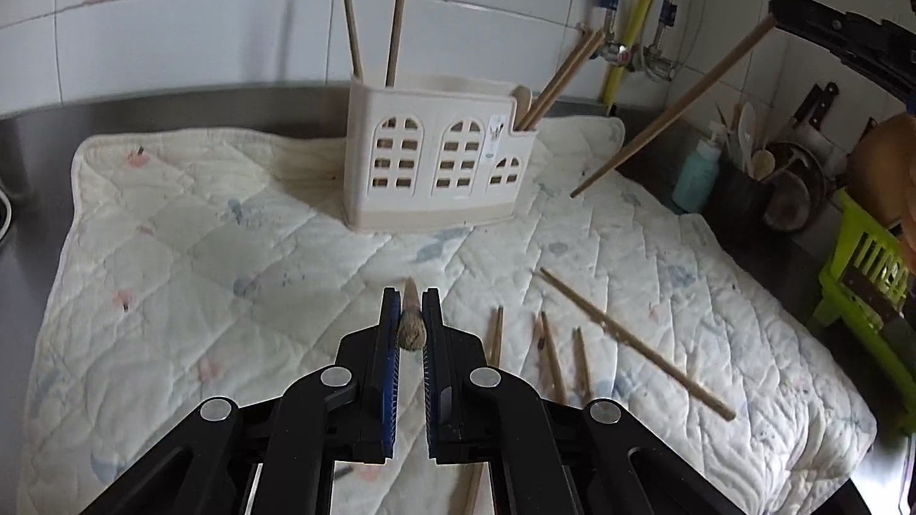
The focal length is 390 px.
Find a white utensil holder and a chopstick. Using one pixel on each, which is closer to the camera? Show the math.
White utensil holder: pixel (435, 150), depth ≈ 35.5 cm
Chopstick: pixel (695, 390), depth ≈ 23.2 cm
Compare the depths: 23.2 < 35.5
Closer to the camera: chopstick
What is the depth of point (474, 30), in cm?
45.6
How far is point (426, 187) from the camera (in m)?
0.373
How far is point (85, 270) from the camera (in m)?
0.254
